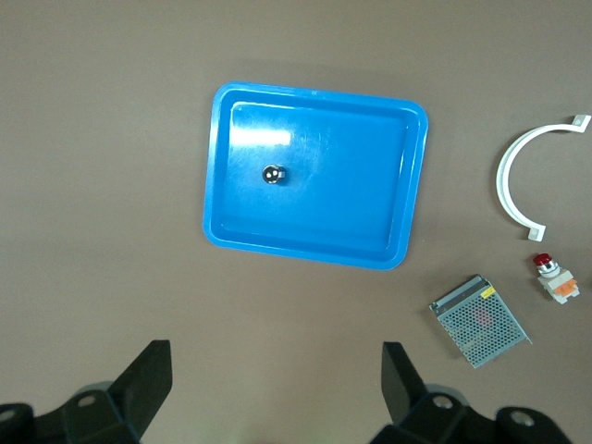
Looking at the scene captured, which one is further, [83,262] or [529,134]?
[83,262]

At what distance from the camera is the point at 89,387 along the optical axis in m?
0.696

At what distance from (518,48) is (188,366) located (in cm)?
77.0

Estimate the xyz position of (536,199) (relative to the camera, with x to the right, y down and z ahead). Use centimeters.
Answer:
(38.2, -4.3, 57.0)

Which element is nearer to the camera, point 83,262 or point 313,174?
point 313,174

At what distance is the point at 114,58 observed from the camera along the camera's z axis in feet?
1.932

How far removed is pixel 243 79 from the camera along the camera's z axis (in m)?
0.577

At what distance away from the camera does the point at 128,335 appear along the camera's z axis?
0.670 m

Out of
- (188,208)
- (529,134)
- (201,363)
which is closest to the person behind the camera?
(529,134)

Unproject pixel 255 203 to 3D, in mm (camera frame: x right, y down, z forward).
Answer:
(-73, -37, 608)

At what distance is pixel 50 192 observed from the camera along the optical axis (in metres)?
0.636

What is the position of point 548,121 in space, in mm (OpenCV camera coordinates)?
(385, -162, 550)

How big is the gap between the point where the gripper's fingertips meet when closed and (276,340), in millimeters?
505

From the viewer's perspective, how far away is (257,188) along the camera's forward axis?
60.3 centimetres

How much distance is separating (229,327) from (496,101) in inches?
22.93

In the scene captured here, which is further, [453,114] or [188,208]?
[188,208]

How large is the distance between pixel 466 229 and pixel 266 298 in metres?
0.358

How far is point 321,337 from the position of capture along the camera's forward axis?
639 mm

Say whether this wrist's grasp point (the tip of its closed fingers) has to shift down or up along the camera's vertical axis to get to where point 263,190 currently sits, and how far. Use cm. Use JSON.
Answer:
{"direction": "up", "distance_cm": 12.3}

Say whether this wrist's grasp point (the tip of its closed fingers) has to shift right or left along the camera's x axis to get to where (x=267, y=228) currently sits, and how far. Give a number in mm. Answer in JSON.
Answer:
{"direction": "left", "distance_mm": 43}

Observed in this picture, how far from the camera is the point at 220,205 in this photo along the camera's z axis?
0.608 meters

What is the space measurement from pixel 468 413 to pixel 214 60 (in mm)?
602

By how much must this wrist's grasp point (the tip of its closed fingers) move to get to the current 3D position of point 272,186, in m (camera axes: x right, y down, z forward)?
(-0.034, -0.129, 0.437)

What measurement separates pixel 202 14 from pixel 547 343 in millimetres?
792

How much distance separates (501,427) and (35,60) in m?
0.783

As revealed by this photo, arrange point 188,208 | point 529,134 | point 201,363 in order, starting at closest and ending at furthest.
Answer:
point 529,134 < point 188,208 < point 201,363

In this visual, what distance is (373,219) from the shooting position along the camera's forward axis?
597 millimetres
